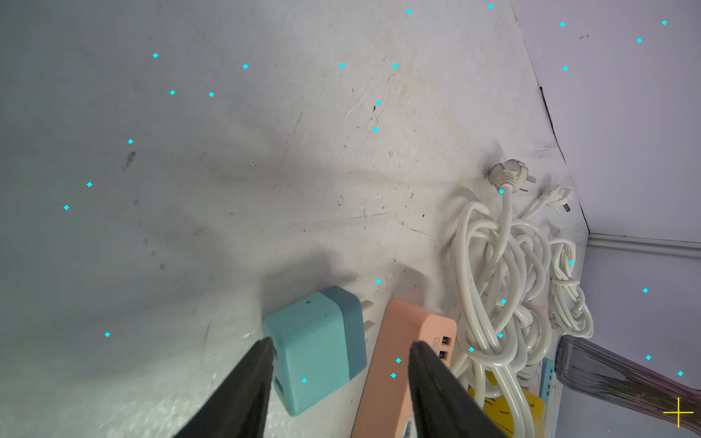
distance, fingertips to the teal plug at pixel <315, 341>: 2 centimeters
